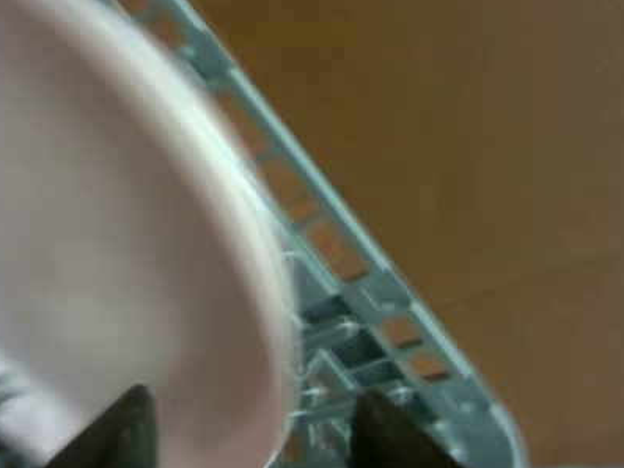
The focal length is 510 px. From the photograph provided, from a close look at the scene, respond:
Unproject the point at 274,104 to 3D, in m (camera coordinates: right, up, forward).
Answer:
(-0.038, 0.126, 0.495)

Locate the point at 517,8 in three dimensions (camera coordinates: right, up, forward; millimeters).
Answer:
(148, 164, 386)

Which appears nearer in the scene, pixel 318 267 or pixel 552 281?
pixel 318 267

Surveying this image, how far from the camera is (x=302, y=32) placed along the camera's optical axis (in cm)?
45.3

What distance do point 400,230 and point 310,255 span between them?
7.10 inches

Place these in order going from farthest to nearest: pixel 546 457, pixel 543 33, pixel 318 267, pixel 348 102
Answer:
pixel 546 457, pixel 348 102, pixel 543 33, pixel 318 267

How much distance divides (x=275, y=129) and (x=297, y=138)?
0.621 ft

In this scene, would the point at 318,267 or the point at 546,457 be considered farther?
the point at 546,457

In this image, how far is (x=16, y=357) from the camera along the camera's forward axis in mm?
198

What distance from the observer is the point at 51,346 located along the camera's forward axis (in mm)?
198

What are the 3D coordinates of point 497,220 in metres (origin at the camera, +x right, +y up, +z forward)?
(0.159, 0.012, 0.465)

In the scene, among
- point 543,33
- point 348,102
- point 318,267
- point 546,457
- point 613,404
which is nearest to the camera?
point 318,267

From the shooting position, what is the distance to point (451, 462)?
6.9 cm

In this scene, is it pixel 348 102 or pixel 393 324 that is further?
pixel 348 102

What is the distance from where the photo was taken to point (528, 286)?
482 millimetres

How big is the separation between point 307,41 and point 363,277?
0.232 metres

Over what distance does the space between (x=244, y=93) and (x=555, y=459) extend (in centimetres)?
49.7

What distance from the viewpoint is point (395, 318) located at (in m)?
0.353

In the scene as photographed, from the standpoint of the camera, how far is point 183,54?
12.05 inches

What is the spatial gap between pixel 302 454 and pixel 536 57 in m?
0.328

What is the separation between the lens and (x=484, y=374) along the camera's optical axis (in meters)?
0.544

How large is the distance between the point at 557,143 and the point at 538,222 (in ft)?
0.227

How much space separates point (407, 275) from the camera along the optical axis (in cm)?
52.6
